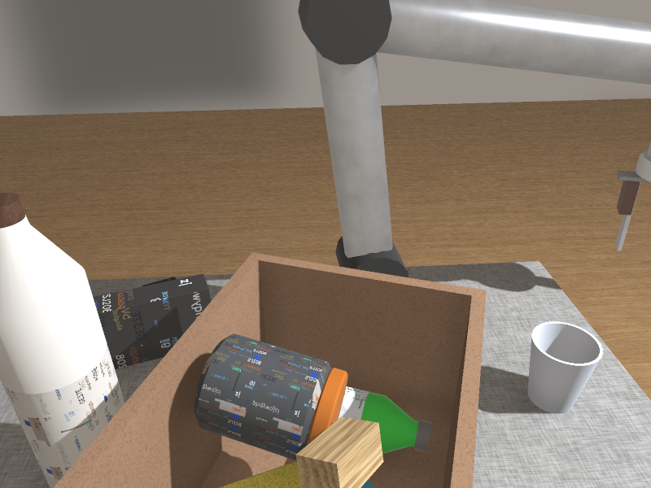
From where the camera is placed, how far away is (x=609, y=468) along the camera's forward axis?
0.526 meters

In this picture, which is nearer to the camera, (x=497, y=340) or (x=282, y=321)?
(x=282, y=321)

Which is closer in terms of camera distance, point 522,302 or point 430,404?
point 430,404

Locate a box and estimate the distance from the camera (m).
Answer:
(150,318), 0.641 m

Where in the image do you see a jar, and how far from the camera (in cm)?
(268,395), 40.7 cm

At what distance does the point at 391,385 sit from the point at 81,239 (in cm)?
246.7

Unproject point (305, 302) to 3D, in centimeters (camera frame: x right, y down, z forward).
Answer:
(-2.3, 6.7, 57.7)

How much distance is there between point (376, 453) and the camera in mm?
391

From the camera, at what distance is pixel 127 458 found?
380mm

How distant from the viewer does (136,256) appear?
249.5 centimetres

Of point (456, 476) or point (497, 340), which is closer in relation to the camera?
point (456, 476)

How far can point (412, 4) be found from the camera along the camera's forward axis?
502 millimetres

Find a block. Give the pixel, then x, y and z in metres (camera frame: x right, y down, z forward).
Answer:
[341,455], at (0.011, 0.149, 0.354)

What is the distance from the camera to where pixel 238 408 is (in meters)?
0.409

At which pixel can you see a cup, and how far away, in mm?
[557, 376], 554 mm

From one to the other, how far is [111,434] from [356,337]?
28.8cm

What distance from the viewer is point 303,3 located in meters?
0.509

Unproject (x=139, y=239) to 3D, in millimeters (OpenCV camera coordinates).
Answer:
(-974, -23, 2643)

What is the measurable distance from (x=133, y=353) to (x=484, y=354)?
1.523 ft

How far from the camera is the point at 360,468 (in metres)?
0.370

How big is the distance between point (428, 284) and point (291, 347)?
19.6 centimetres
